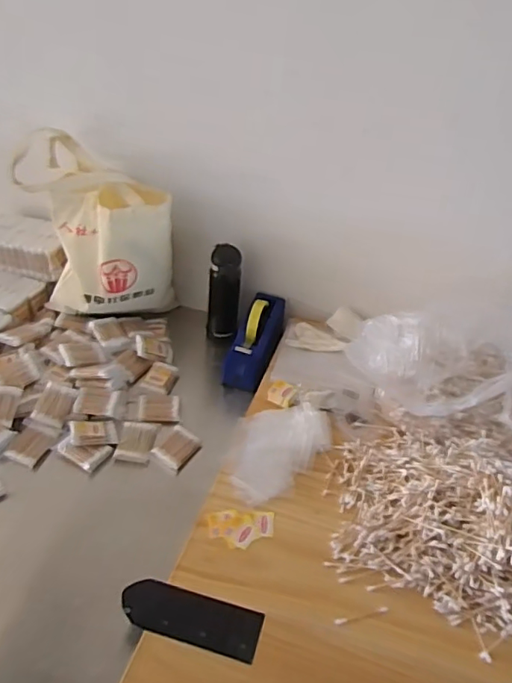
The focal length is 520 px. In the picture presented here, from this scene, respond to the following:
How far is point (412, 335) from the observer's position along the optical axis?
2.378 ft

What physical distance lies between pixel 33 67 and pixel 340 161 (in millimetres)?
671

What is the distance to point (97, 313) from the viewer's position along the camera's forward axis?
1.031 meters

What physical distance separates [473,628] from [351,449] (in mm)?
295

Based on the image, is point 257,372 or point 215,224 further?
point 215,224

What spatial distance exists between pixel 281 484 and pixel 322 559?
0.127 meters

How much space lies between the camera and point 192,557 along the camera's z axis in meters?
0.693

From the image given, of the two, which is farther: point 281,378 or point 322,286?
point 322,286

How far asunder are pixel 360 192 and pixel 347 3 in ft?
1.037

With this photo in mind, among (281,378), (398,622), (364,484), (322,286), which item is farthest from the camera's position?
(322,286)

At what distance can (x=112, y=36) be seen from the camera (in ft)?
3.424

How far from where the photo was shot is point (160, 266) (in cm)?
104.6

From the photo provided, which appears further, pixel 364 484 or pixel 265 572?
pixel 364 484

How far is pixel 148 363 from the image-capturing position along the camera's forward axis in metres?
1.022

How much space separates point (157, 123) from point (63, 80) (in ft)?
0.711

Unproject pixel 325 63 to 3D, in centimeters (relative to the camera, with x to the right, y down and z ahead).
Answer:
(12.6, -50.7, 95.0)

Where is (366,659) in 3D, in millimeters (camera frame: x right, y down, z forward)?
(133, 381, 620)

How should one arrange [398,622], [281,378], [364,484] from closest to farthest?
[398,622] → [364,484] → [281,378]

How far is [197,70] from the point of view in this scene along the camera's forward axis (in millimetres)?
1027

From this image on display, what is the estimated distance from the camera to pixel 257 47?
97.1cm

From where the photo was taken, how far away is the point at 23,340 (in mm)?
981

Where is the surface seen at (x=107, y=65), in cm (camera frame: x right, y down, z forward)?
(-30.4, -56.6, 106.8)

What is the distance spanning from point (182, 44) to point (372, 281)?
597 mm
